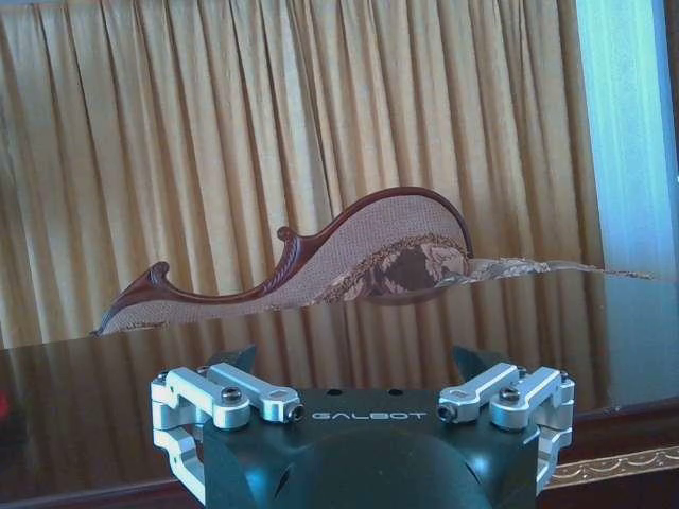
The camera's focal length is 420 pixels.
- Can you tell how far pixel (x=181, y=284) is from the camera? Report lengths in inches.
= 89.7
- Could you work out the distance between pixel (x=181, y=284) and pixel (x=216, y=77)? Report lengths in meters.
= 1.150
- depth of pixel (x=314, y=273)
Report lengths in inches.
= 69.7
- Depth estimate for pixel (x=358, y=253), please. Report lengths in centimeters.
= 174.3
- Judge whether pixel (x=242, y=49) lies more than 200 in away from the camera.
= No
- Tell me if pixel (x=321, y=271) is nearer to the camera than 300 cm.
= Yes
